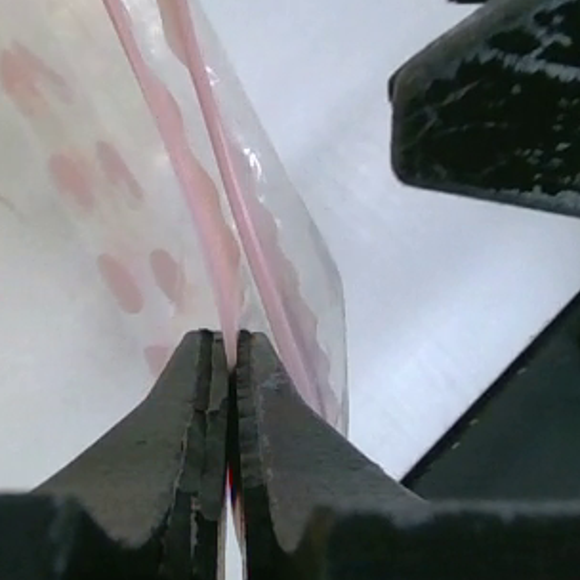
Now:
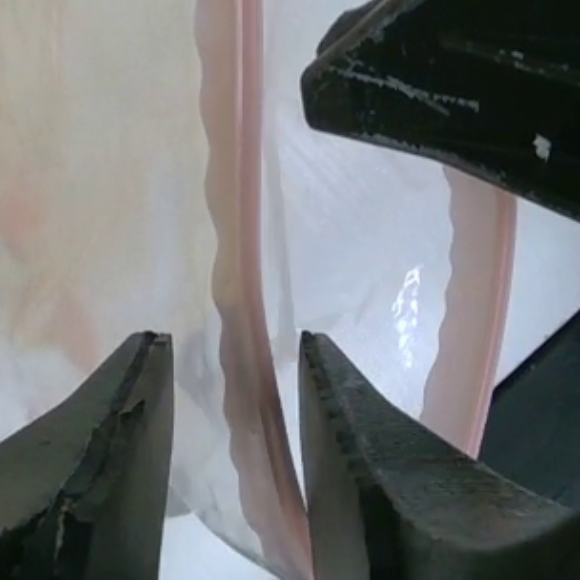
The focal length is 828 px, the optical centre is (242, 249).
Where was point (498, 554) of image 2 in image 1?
on the gripper
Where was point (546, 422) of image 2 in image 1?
[541, 428]
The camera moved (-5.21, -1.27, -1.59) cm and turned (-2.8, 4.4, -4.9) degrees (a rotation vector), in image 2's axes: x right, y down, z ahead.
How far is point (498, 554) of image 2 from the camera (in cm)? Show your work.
In image 1: it moves with the camera, so can't triangulate
Estimated depth: about 4.2 cm
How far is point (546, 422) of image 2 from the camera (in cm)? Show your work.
In image 1: (541, 428)
Lens distortion: small
Corrected for the turn = (541, 428) rotated by (2.8, -4.4, 4.9) degrees = (454, 404)
Shift in x = 454 - 546 = -92 px
Pixels from centre = 454 - 242 = 212 px
Depth = (focal length * move right - pixels from centre * move ahead) / shift = (828 * (-5.21) - 212 * (-1.59)) / (-92) = (-4313.88 - (-337.08)) / (-92) = -3976.8 / (-92) = 43.2 cm
